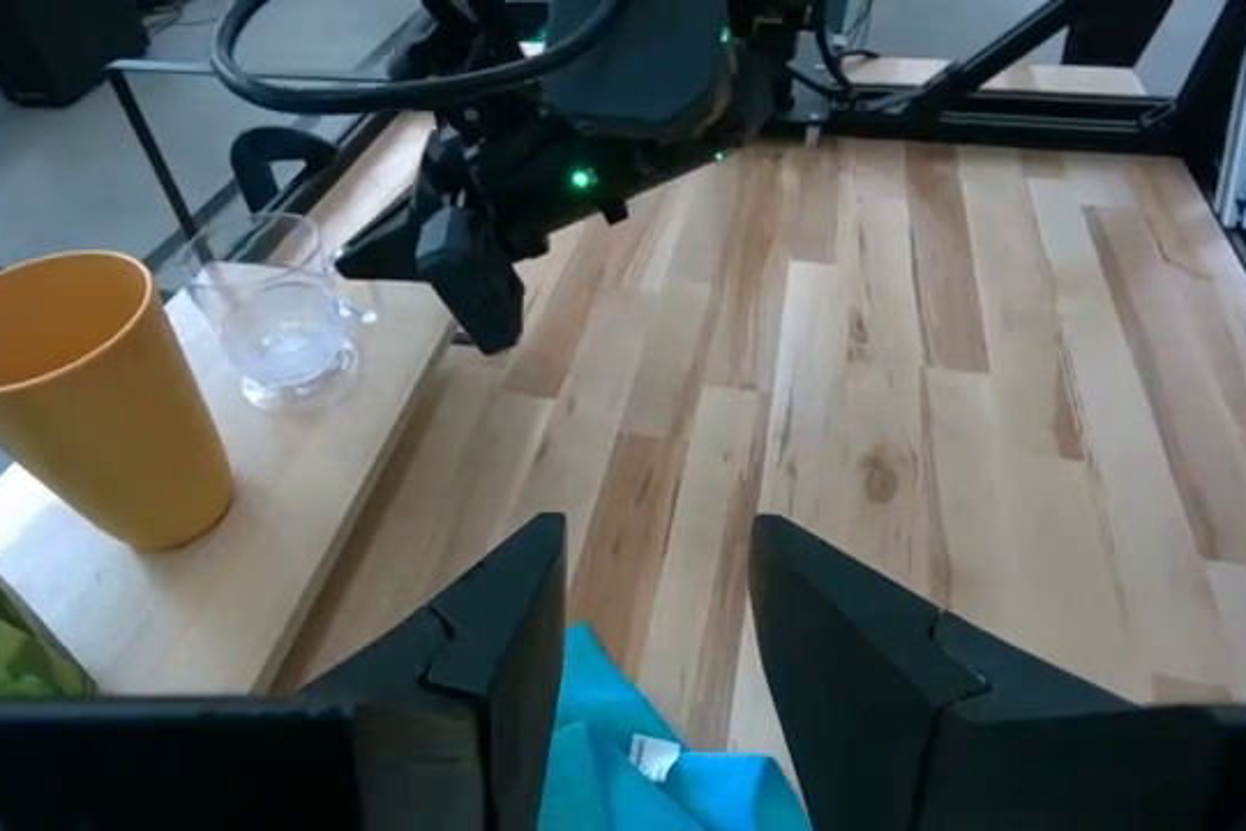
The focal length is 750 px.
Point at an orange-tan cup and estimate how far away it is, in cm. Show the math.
Location: (98, 439)
Endpoints: (30, 471), (162, 307)
Size in pixels = √((162 − 30)² + (471 − 307)²) = 211 px
True size ≈ 8.1 cm
Depth = focal length × true size ÷ size in pixels = 750 × 8.1 ÷ 211 = 28.8 cm
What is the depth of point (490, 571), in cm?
8.5
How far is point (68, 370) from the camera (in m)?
0.264
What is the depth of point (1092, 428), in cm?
44.8
